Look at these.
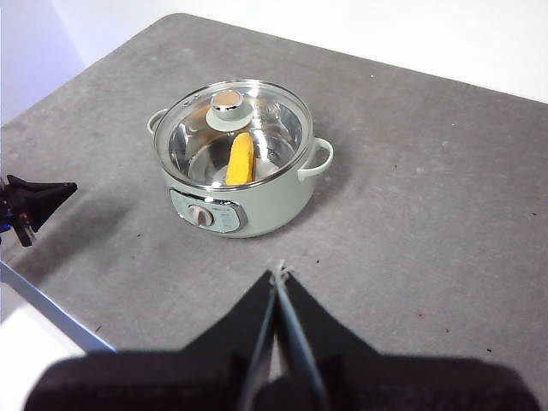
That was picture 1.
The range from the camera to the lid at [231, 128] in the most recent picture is 536 mm.
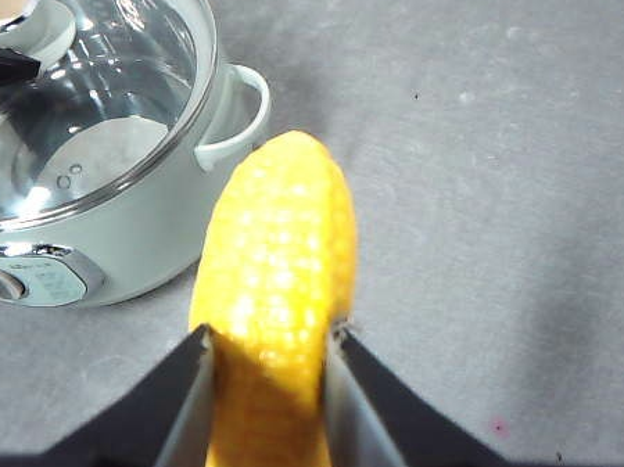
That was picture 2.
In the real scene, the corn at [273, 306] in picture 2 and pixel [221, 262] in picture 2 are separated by 16 mm, point to point.
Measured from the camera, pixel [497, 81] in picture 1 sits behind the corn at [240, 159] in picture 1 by 156 mm.
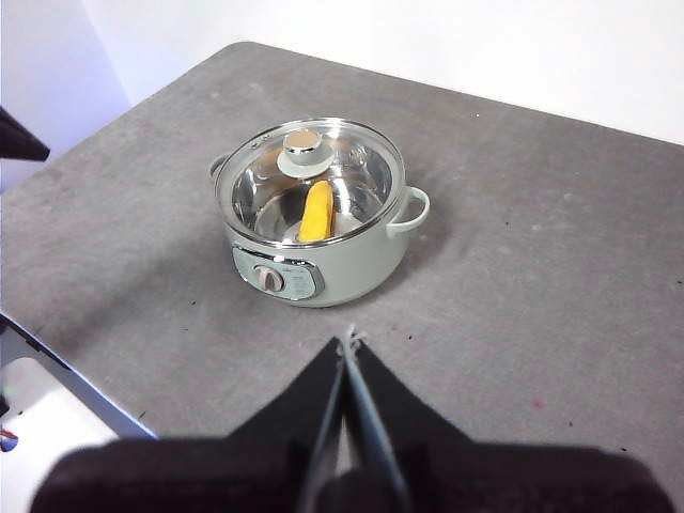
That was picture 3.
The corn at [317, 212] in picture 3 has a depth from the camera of 638 mm.
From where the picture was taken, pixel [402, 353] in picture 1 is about 492 mm away.
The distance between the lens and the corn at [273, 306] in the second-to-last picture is 122 mm.
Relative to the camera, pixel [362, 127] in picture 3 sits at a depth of 638 mm.
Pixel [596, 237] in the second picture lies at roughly 455 mm from the camera.
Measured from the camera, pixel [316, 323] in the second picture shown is 124 mm away.
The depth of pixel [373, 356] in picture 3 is 117 mm.
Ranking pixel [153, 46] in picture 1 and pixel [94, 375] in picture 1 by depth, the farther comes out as pixel [153, 46] in picture 1.
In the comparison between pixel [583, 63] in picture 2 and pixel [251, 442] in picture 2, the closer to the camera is pixel [251, 442] in picture 2.
